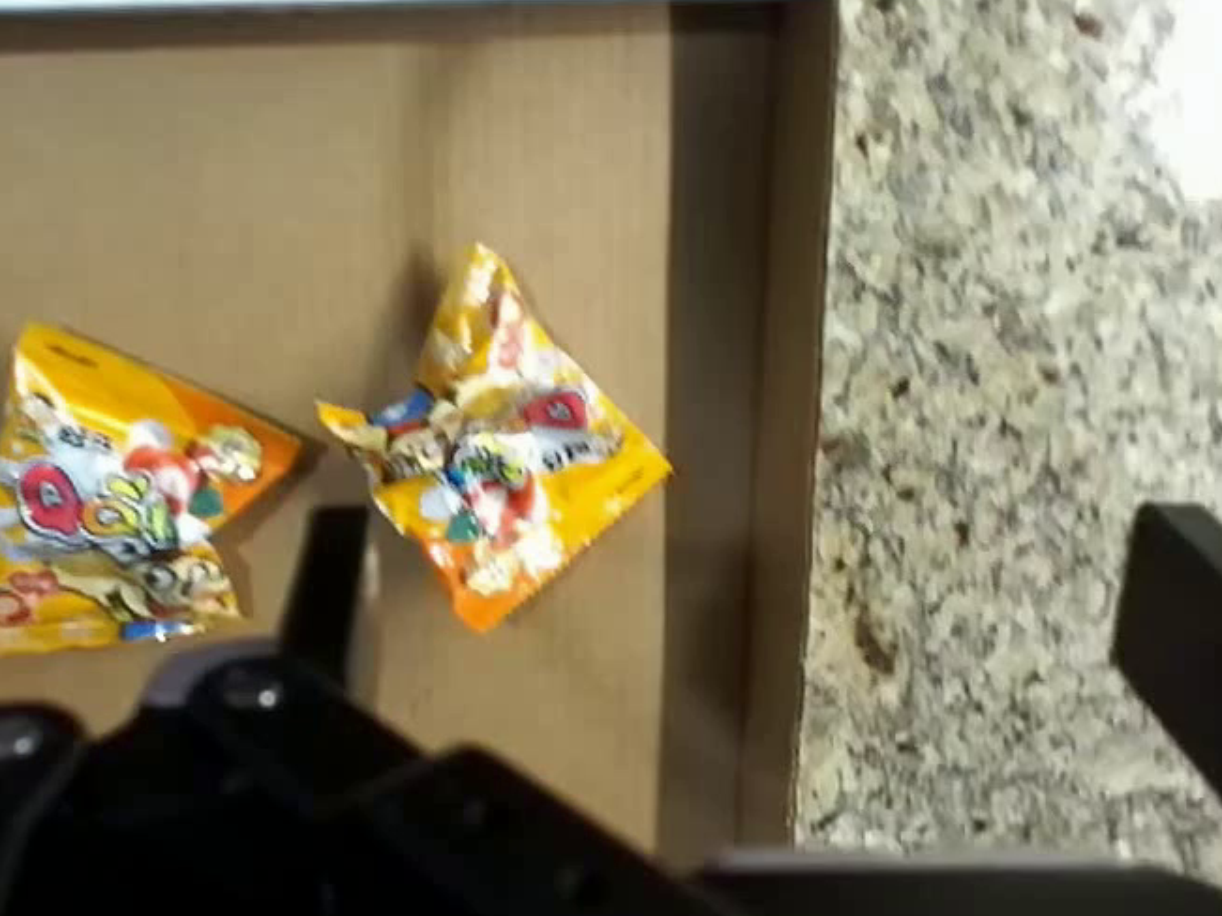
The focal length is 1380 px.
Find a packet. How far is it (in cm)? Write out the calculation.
Position in the image: (505, 458)
Edge pixels: (419, 364), (575, 554)
Apparent size = √((575 − 419)² + (554 − 364)²) = 246 px
Physical size ≈ 8.5 cm
Depth = focal length × physical size ÷ apparent size = 1380 × 8.5 ÷ 246 = 47.7 cm
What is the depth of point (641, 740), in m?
0.52
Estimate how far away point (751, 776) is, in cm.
51.9
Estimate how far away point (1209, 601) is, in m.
0.14
